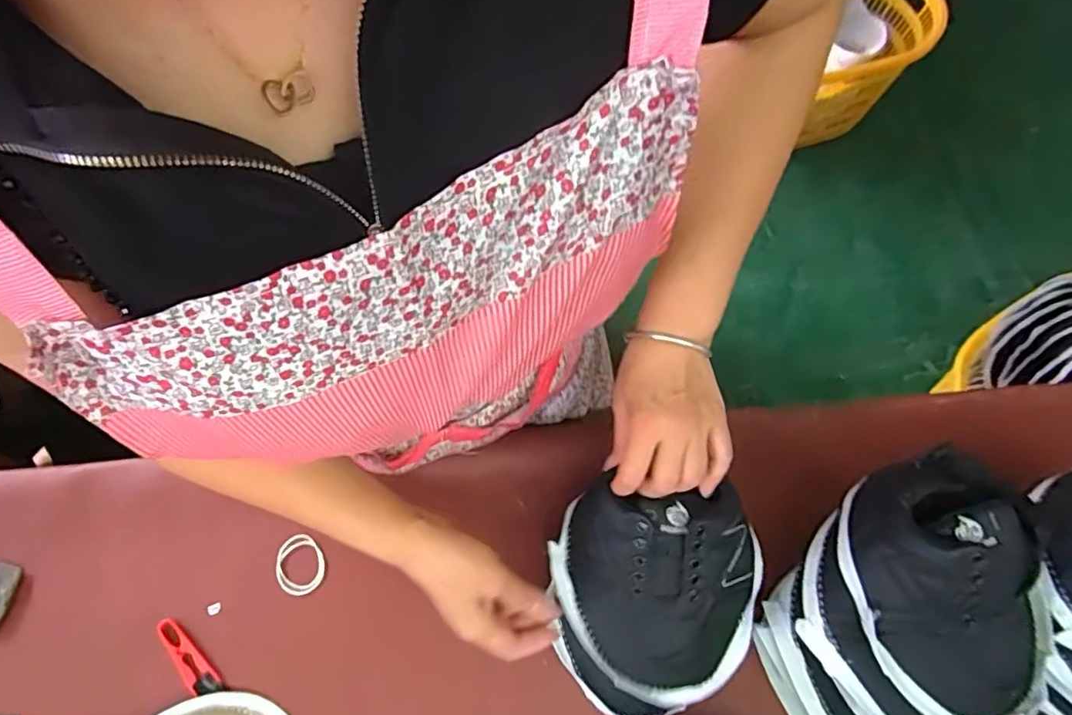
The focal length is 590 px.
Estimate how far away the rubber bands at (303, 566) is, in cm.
60.8
